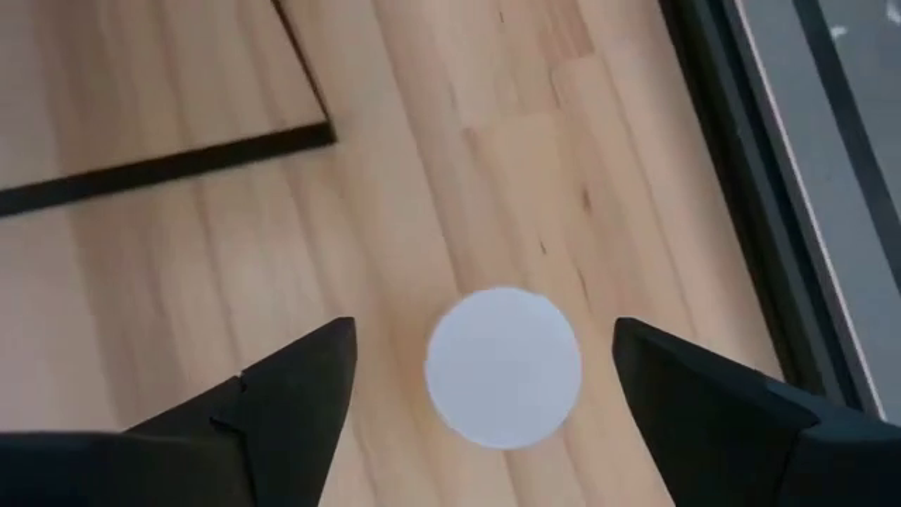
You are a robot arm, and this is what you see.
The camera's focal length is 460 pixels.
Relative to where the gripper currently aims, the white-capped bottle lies one centimetre to the right and two centimetres down.
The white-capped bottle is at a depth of thirteen centimetres.
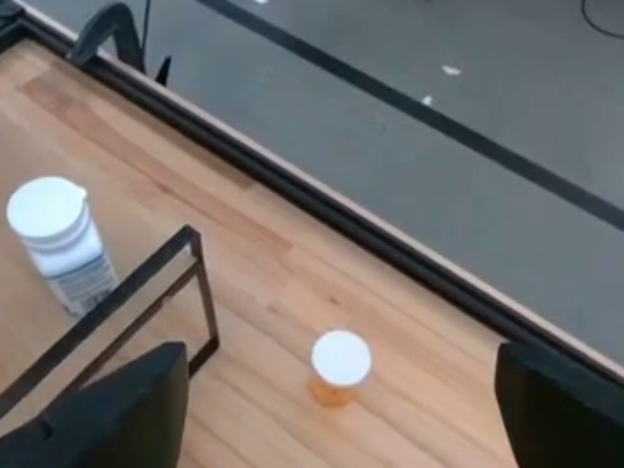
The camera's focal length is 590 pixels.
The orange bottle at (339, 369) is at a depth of forty-four centimetres.
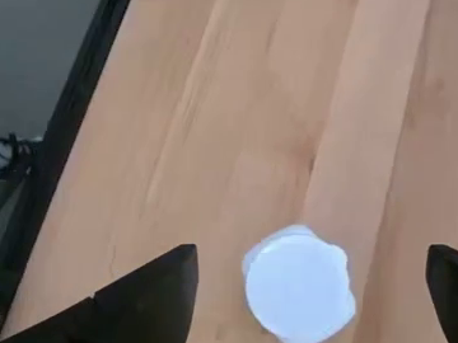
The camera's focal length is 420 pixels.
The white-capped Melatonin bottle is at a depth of fifteen centimetres.
